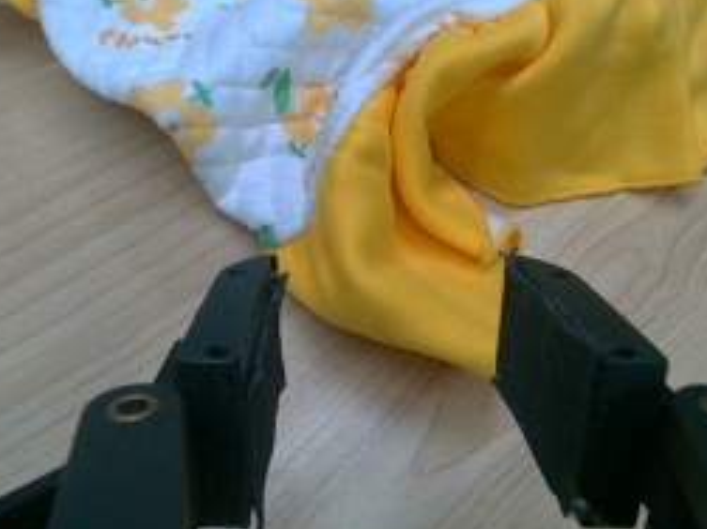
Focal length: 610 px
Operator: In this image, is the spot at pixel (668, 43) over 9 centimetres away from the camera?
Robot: Yes.
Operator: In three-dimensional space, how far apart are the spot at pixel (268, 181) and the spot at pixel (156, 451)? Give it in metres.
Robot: 0.124
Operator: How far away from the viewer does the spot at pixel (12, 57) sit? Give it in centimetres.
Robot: 21.6
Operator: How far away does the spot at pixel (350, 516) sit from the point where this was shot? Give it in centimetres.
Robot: 14.3
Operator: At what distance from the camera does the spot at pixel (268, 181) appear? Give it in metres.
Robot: 0.179
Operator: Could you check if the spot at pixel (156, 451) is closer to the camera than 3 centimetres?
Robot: No.
